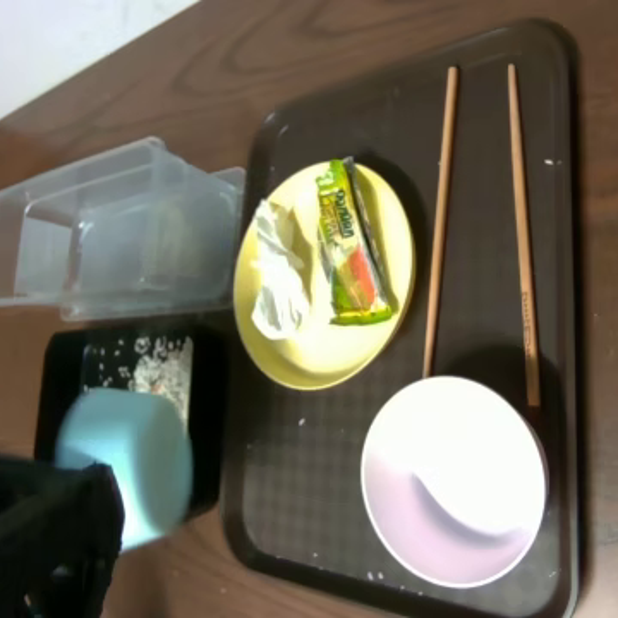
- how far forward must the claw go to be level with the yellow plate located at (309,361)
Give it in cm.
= 32.4
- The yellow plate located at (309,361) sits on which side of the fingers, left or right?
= left
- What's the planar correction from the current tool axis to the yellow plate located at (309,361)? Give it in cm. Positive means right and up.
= [-5.9, -15.9]
